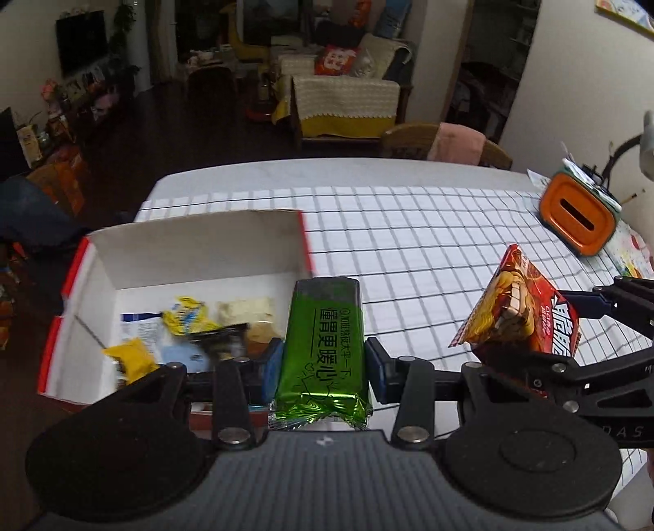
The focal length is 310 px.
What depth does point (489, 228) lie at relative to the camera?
0.54 metres

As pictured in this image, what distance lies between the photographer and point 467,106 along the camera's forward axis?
2895 millimetres

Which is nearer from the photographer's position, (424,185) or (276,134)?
(424,185)

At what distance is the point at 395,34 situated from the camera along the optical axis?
1.71 m

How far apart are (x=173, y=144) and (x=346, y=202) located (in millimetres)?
2238

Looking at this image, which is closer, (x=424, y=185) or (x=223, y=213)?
(x=223, y=213)

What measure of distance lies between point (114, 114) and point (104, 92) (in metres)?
0.38

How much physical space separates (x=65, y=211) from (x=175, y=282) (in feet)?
2.48

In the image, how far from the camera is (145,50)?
2.93 meters

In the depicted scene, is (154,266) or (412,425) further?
(154,266)

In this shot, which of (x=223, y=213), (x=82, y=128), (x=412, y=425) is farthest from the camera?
(x=82, y=128)

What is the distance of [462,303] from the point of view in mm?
414

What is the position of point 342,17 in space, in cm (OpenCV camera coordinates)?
(24.1, -324.1, 288.5)

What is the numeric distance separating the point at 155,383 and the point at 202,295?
32.5cm

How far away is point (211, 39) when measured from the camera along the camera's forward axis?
3.34 meters

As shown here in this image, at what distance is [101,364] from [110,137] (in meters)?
3.07

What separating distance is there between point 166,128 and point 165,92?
1.48m

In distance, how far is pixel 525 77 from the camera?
898mm

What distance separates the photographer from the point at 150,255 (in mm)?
349

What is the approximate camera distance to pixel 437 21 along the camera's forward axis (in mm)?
1451

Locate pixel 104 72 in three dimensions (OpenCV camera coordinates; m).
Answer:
(-2.796, -2.549, 2.501)

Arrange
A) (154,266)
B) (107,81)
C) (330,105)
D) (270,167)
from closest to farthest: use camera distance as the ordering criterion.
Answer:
(154,266) < (270,167) < (330,105) < (107,81)

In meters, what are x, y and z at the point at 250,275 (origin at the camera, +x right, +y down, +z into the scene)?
(-0.100, 0.005, 0.410)
